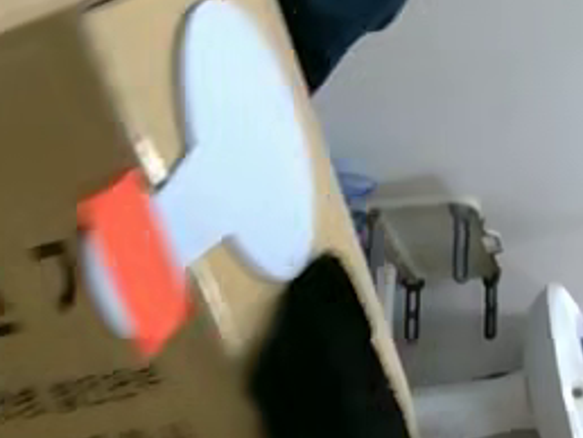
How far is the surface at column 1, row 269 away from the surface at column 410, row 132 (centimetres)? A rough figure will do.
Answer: roughly 193 cm
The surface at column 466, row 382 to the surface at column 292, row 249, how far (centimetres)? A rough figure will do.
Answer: Best guess: 237 cm.
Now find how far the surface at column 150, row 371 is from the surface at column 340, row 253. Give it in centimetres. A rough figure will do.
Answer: Approximately 8 cm.
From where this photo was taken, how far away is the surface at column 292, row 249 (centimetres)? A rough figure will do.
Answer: It's 23 cm away.
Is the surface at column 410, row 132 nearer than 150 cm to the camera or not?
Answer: no
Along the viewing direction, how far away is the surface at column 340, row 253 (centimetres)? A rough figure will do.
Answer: Approximately 25 cm.
